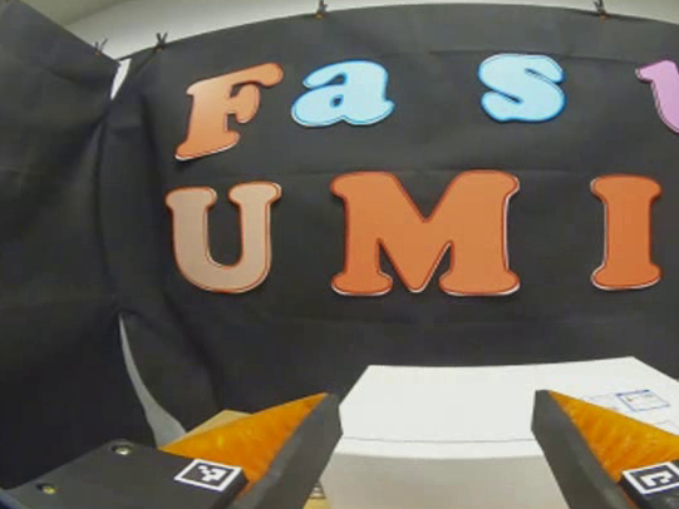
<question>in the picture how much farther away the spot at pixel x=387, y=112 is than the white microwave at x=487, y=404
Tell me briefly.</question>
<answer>About 41.4 cm.</answer>
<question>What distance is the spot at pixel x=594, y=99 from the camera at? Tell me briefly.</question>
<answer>Maybe 74.1 cm.</answer>
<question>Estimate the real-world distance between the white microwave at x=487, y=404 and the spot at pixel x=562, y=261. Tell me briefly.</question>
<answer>Estimated: 44.8 cm.</answer>
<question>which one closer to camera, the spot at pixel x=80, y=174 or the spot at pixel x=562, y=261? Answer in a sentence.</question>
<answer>The spot at pixel x=562, y=261 is the nearer one.</answer>
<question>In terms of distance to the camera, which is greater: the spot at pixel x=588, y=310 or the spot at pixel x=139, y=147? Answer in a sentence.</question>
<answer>The spot at pixel x=139, y=147 is the more distant one.</answer>
